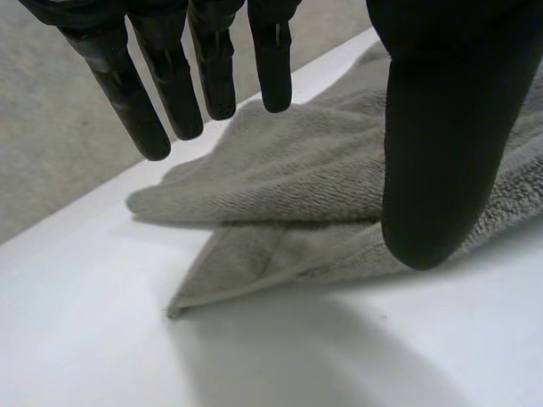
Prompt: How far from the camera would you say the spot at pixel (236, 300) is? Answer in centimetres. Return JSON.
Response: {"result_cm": 21.2}

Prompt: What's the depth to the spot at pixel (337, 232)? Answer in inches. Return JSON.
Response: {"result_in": 9.0}

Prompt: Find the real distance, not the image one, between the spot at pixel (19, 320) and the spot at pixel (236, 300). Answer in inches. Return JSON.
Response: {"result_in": 9.2}

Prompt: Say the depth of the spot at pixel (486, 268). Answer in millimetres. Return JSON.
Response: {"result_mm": 159}

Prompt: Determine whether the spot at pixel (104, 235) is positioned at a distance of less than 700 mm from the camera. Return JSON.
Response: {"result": true}

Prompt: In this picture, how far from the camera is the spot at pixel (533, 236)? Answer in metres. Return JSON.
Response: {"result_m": 0.163}

